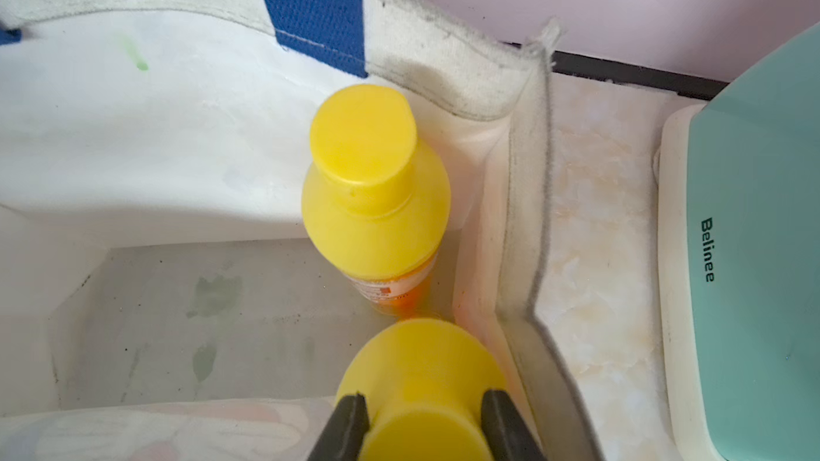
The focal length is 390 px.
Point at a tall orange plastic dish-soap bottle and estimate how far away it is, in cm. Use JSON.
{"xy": [376, 201], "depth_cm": 11.0}
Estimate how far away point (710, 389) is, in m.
0.263
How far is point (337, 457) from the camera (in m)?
0.072
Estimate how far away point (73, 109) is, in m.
0.191
